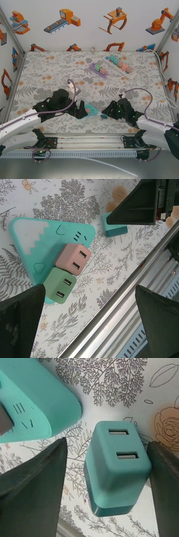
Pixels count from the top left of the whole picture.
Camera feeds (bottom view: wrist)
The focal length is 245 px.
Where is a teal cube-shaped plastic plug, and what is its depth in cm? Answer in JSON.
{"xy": [118, 475], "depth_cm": 12.5}
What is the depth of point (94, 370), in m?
0.168
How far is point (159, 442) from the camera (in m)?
0.146
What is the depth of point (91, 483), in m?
0.144
